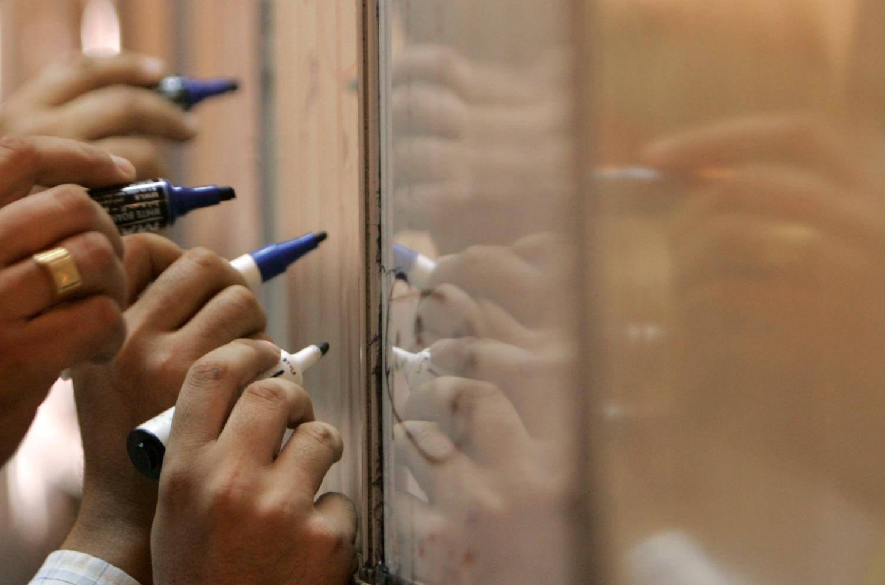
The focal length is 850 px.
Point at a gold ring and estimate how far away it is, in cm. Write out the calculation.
Position in the image: (60, 272)
Opposite edges: (49, 249), (72, 294)
Span in pixels = sqrt((72 - 49)^2 + (294 - 249)^2) = 51 px
Real span ≈ 2.0 cm
Depth = focal length * real span / span in pixels = 850 * 2.0 / 51 = 33.3 cm
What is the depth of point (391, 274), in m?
0.34
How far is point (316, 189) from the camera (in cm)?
38.8
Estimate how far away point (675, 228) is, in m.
0.26
